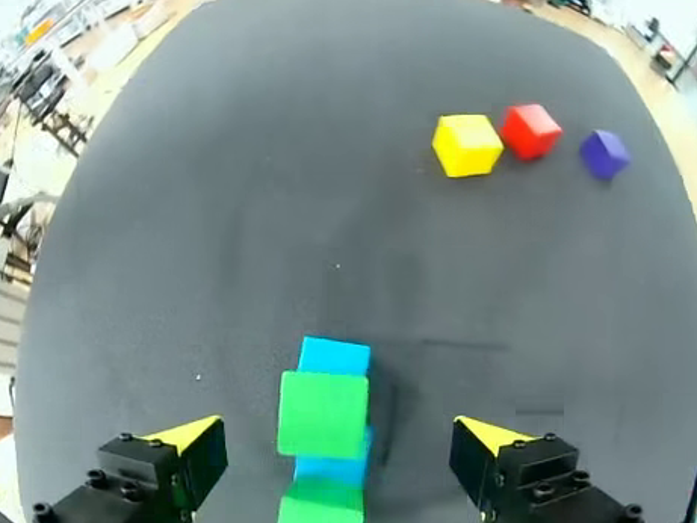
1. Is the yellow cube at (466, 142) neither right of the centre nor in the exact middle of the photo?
no
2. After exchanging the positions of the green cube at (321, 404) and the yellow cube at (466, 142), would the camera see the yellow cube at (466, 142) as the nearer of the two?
yes
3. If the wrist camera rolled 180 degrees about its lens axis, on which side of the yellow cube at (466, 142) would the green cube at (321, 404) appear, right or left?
right
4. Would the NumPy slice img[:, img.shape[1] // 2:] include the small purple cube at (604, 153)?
yes
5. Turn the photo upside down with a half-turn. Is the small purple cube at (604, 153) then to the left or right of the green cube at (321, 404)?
left
